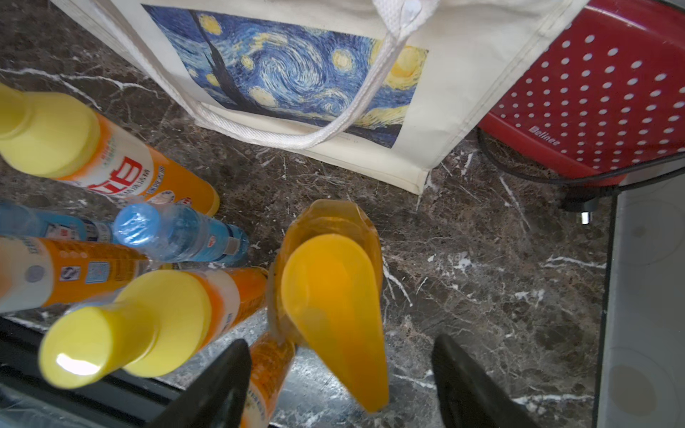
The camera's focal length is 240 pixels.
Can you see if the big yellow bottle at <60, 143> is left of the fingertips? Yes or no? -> Yes
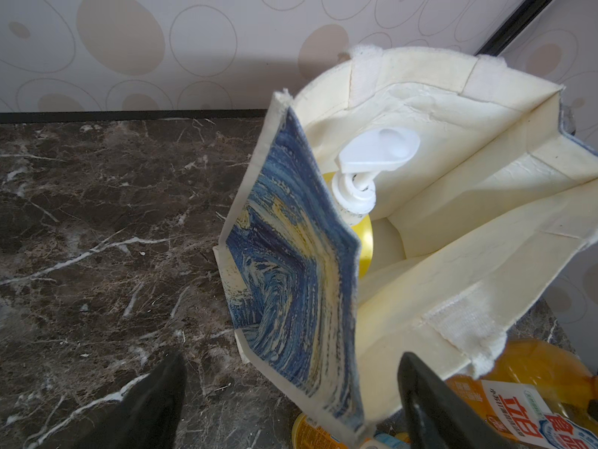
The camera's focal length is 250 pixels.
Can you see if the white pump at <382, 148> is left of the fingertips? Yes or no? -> No
